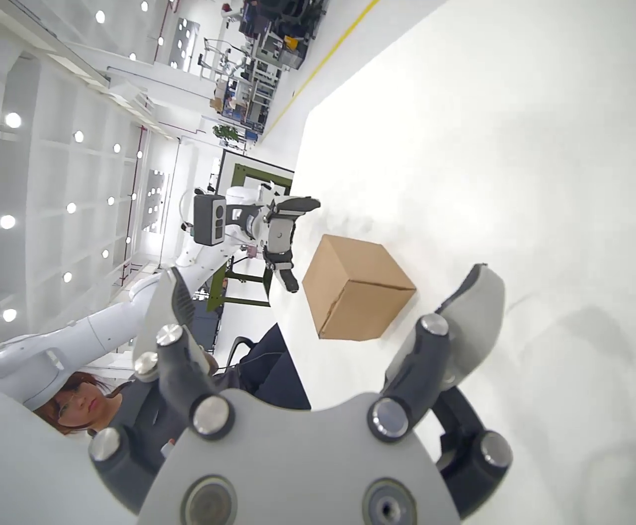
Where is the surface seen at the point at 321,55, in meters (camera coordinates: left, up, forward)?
(-0.092, 2.230, 2.632)

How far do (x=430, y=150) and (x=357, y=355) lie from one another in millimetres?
268

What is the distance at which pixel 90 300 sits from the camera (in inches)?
193.67

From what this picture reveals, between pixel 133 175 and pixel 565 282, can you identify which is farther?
pixel 133 175

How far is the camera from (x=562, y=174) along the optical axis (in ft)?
0.461

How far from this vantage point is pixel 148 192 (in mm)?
6059

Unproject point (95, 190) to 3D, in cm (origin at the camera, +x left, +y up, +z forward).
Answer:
(471.0, 124.5, 482.1)

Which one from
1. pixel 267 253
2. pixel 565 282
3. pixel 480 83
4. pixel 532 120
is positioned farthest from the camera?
pixel 267 253

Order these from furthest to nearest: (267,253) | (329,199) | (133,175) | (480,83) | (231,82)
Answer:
(133,175) → (231,82) → (329,199) → (267,253) → (480,83)

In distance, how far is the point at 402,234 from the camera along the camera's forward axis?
0.273 m

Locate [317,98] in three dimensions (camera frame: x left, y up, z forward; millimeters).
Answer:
(-42, 1650, 2545)

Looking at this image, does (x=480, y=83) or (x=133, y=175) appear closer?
(x=480, y=83)

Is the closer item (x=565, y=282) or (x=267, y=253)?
(x=565, y=282)

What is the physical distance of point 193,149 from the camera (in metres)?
6.059

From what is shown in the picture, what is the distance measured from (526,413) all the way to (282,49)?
13.784 ft

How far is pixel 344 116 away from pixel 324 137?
9.0cm

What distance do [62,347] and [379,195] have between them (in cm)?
60.8

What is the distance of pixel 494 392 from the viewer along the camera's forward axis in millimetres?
155

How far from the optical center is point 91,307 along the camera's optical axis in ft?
16.266

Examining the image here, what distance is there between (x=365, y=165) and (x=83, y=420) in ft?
3.303

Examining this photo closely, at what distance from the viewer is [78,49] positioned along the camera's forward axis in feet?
11.385

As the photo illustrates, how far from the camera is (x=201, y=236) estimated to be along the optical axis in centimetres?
31.8

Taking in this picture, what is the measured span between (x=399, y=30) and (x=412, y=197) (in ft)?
5.692
